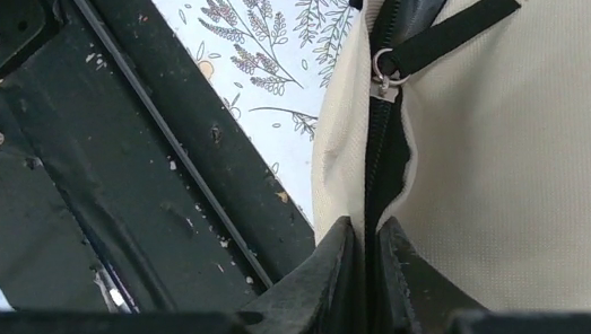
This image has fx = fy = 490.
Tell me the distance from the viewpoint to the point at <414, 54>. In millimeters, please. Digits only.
146
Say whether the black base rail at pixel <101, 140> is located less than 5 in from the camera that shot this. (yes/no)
No
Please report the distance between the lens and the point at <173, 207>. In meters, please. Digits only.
0.264
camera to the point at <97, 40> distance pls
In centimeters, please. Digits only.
29.1
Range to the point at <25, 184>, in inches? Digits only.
11.4
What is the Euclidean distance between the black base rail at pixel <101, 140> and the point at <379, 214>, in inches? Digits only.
7.7
